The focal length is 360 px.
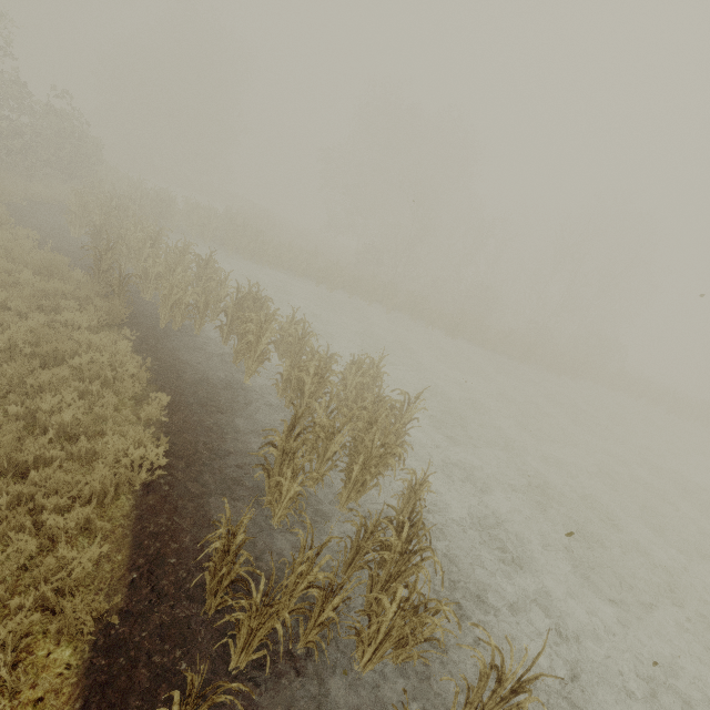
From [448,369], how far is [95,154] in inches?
993

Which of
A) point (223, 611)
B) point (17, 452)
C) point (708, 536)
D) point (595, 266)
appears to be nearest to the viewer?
point (223, 611)

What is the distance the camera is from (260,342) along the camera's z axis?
8961 mm

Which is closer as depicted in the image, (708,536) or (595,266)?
(708,536)

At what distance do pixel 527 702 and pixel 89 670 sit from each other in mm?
4205

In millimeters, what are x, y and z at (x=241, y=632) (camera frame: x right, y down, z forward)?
(-1182, 2890, 3691)

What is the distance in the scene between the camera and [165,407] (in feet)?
24.1

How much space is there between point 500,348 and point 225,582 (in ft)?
82.5

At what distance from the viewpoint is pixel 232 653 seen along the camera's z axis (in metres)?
3.83

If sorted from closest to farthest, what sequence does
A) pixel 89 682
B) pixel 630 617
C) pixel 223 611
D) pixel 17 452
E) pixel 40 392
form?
pixel 89 682
pixel 223 611
pixel 17 452
pixel 40 392
pixel 630 617

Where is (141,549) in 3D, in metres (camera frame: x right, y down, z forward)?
(-2.83, 2.58, 4.71)

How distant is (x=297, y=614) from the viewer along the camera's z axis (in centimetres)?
446

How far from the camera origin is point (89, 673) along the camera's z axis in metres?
3.51

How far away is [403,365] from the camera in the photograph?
52.3ft

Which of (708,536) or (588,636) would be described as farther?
(708,536)

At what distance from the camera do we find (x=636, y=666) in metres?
6.31

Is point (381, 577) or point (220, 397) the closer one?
point (381, 577)

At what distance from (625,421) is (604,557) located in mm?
17536

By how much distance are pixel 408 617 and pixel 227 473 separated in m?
3.86

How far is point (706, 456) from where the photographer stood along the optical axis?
22531 millimetres

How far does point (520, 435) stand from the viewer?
1395cm

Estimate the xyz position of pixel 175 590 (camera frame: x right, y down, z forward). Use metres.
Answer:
(-2.24, 2.95, 4.45)
